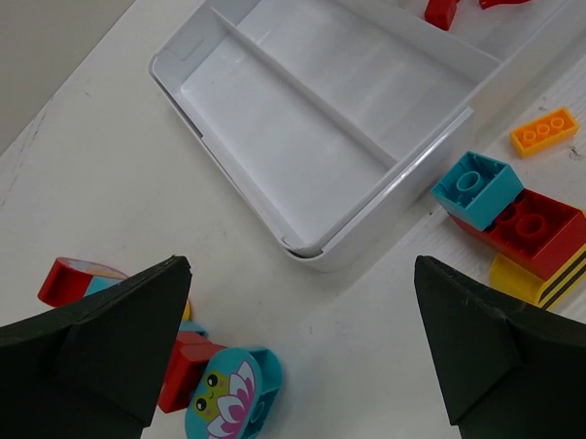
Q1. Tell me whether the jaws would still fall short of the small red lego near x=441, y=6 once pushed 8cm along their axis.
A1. yep

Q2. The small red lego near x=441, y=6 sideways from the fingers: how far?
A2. 9.6cm to the right

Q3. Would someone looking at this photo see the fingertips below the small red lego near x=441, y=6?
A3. yep

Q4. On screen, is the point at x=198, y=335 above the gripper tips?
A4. nope

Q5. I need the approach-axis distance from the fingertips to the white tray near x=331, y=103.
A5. roughly 17.2cm

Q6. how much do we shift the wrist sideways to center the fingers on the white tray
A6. 2.0cm to the right

